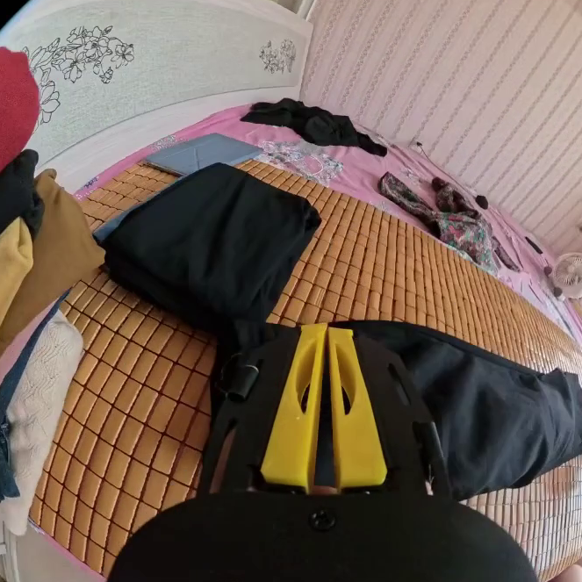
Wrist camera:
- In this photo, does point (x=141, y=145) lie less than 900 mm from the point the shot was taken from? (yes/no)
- yes
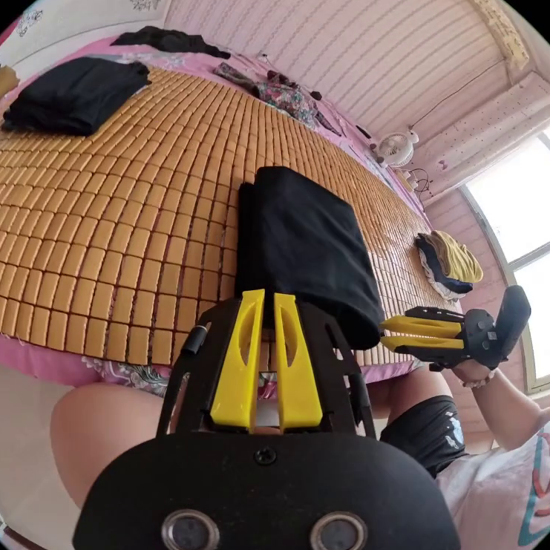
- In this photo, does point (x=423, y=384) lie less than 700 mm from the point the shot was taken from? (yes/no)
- yes
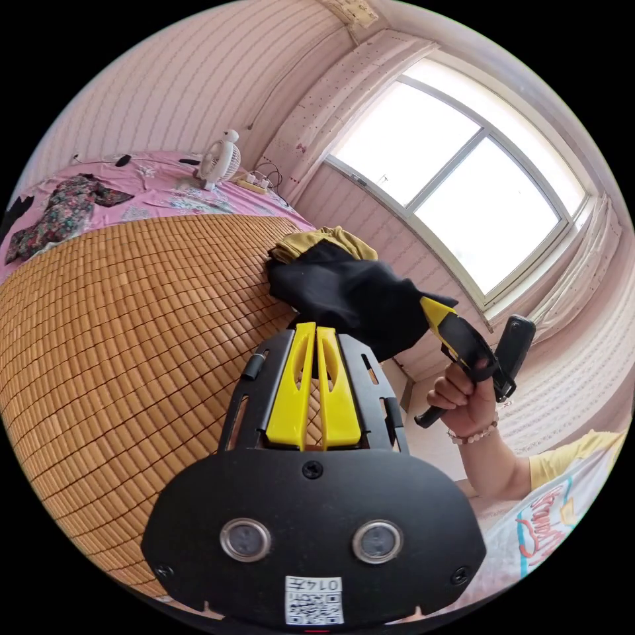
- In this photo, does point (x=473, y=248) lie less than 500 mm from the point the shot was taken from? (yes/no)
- no
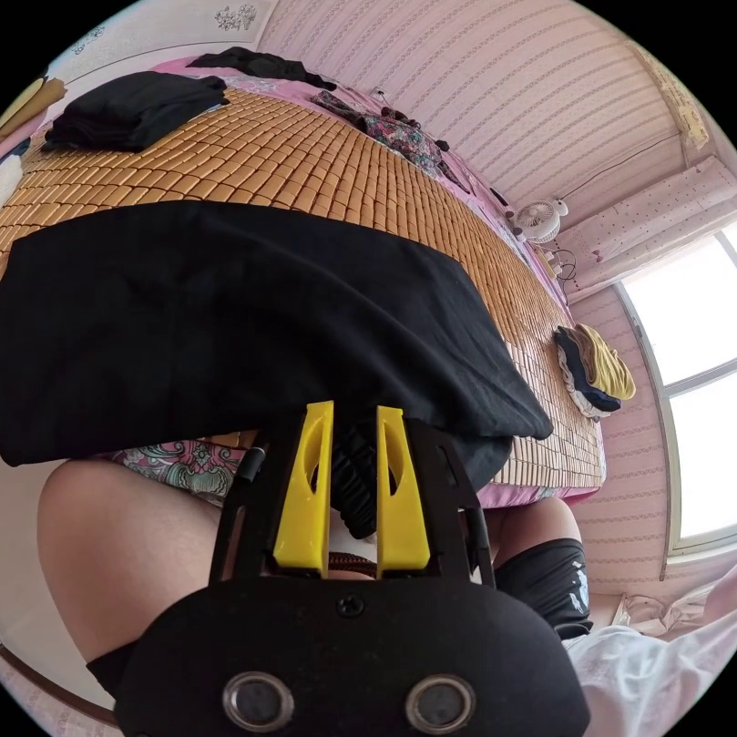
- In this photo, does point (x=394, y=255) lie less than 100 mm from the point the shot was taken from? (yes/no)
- no
